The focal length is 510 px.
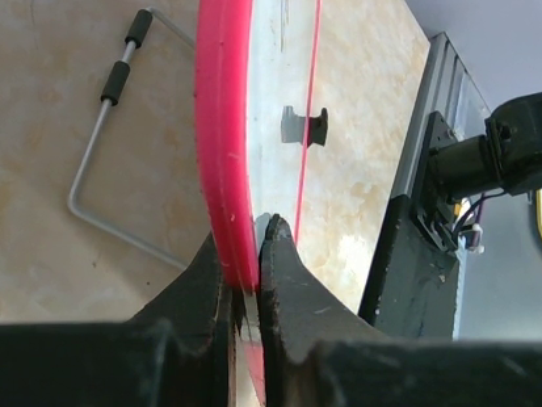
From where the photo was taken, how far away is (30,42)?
9.68 inches

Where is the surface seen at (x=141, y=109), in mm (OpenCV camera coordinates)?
(-75, -54, 291)

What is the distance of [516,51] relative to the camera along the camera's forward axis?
0.771 meters

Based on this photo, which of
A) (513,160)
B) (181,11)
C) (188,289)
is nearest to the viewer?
(188,289)

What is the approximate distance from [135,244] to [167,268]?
2.3cm

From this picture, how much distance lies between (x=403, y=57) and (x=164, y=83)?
42.5cm

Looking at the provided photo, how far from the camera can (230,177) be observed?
0.269 ft

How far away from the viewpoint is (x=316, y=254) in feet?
1.285

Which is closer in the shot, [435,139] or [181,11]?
[181,11]

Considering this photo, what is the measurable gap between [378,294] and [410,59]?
0.361 metres

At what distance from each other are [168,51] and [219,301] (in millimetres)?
264

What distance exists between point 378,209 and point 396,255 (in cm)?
4.5

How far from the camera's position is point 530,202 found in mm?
877

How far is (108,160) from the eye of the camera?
0.869 feet

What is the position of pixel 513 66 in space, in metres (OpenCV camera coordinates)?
(0.372, -0.211, 0.787)

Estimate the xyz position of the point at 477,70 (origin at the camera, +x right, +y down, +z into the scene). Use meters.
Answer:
(0.325, -0.211, 0.809)

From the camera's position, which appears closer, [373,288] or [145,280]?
[145,280]

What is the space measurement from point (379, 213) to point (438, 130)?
0.672ft

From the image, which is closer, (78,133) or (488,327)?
(78,133)

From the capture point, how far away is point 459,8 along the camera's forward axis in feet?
2.470

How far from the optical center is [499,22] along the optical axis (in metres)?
0.750

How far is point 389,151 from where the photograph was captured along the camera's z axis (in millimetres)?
541

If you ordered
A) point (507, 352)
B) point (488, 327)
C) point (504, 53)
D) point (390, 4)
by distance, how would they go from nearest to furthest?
point (507, 352) < point (488, 327) < point (390, 4) < point (504, 53)
